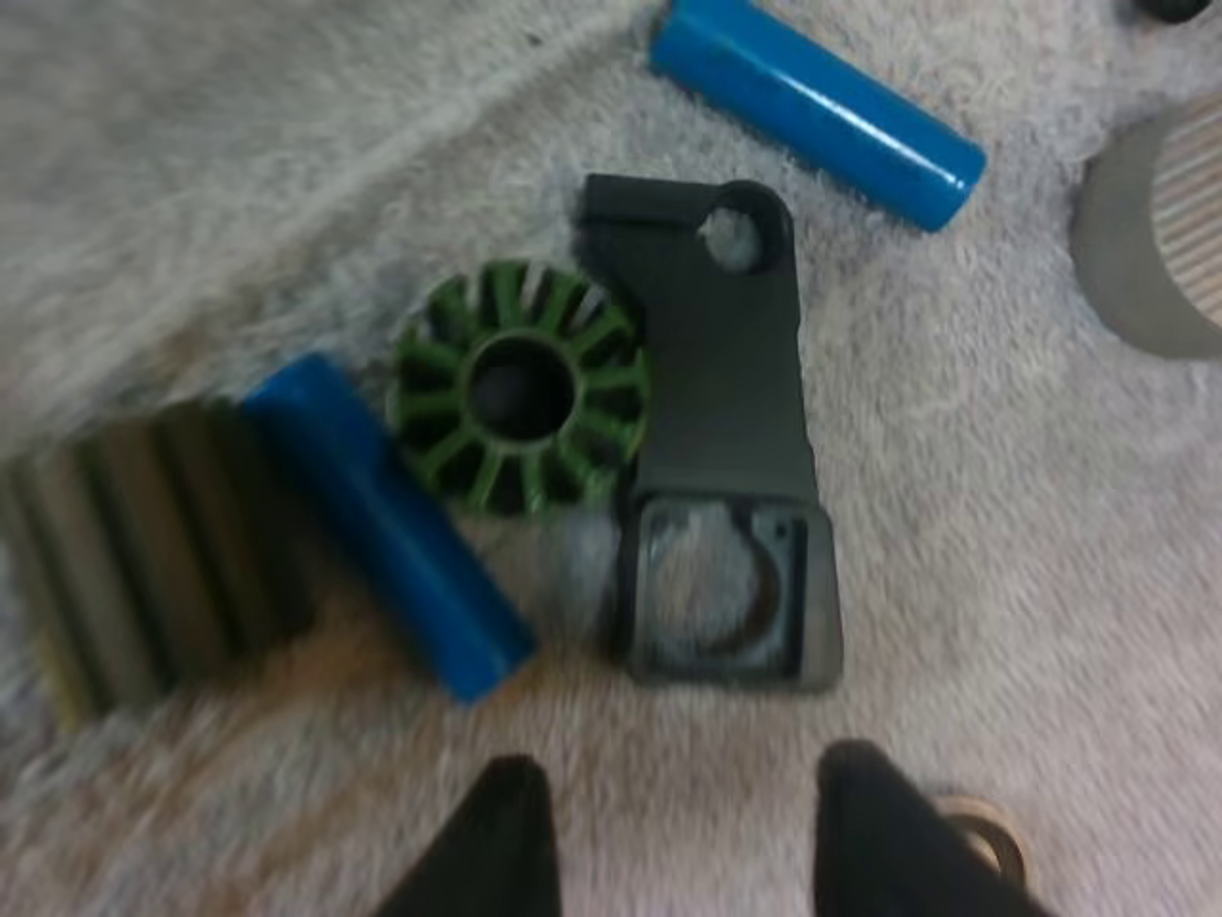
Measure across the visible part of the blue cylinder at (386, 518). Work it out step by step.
Physical size: about 6.1 cm
Endpoints: (281, 372), (502, 679)
Apparent size = sqrt((502 - 281)^2 + (679 - 372)^2) = 378 px
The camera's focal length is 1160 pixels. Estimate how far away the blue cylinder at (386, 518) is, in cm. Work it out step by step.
Distance from the camera = focal length * physical size / apparent size = 1160 * 6.1 / 378 = 18.7 cm
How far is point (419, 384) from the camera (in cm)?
17.4
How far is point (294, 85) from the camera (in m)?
0.205
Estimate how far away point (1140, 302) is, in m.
0.212
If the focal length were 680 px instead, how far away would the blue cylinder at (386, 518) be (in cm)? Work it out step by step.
Distance from the camera = focal length * physical size / apparent size = 680 * 6.1 / 378 = 11.0 cm
